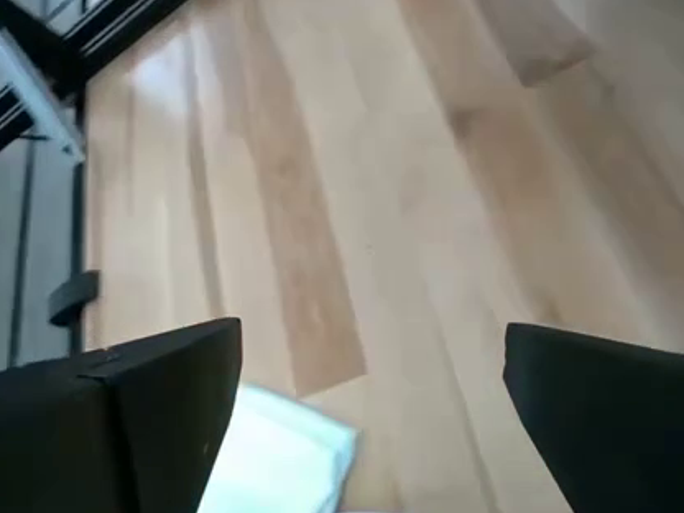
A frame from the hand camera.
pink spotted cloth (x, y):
Not in this picture.
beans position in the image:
Not in view.
